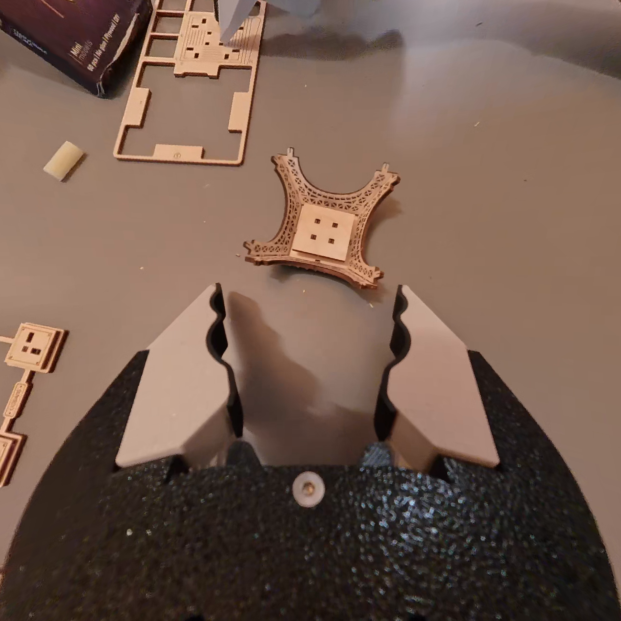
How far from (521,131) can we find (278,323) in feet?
0.702

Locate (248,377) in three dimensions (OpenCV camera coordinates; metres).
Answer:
(-0.035, 0.038, 0.148)

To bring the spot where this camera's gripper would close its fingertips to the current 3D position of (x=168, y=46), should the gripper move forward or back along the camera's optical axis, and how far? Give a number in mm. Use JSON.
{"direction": "forward", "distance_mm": 52}

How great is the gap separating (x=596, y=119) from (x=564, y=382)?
18.8cm

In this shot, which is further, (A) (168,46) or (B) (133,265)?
(A) (168,46)

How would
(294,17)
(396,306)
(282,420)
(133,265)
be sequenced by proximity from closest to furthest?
1. (396,306)
2. (282,420)
3. (133,265)
4. (294,17)

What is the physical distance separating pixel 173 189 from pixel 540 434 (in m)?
0.218

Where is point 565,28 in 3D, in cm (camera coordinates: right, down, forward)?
(19.6, -21.7, 20.1)

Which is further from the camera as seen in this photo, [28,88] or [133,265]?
[28,88]

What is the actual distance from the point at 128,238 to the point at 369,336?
0.165 meters

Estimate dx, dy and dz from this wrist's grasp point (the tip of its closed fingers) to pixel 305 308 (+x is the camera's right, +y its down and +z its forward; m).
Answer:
(-0.003, 0.013, 0.004)

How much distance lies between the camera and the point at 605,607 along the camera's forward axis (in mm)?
40

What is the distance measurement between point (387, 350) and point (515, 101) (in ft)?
0.671

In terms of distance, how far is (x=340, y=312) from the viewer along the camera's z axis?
0.156 metres

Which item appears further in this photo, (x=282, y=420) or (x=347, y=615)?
(x=282, y=420)

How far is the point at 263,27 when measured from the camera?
8.14 inches

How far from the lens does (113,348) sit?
0.153 metres

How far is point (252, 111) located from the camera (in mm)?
190

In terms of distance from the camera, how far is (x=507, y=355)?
0.148 metres

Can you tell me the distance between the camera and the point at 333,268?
0.148m

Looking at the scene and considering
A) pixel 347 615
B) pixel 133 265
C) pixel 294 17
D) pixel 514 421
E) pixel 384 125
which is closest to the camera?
pixel 347 615

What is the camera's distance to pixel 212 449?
66mm

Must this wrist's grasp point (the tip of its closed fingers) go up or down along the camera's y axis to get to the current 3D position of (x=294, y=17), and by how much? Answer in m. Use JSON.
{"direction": "up", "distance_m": 0.221}

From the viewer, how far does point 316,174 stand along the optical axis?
177 mm

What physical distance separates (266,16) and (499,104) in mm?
194

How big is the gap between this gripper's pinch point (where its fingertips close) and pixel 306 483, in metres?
0.112

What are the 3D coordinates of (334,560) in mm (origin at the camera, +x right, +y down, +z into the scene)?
(4, 40, 42)
